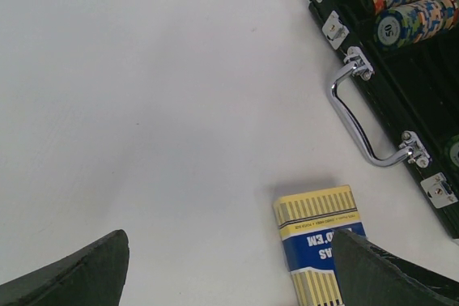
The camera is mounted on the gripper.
approach-axis distance from the fingertips to the case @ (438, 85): 24.5cm
gripper lateral delta to the silver handle: 16.6cm to the right
fingertip plane to the silver handle: 15.0cm
